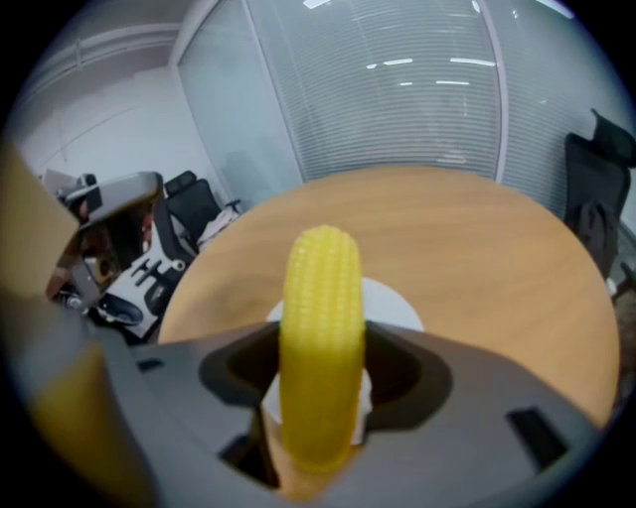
Determine the distance from the spot at 265,177 to the spot at 385,139. Use centimetres. Answer in a sentence.
I'd say 93.7 centimeters.

Where along the depth axis is the spot at 425,203, counting from the camera (centimetres)? Tell me briefly.
Estimated at 28.2 centimeters.

Check which of the spot at 439,282 and the spot at 265,177 is farther from the camera. Answer in a sentence.
The farther one is the spot at 265,177.

What's the distance from my viewpoint to the spot at 324,239 (centimetres)? Answer in a sentence.
It's 9.4 centimeters away.

camera to the spot at 358,196 longer than camera to the spot at 385,139?
No.

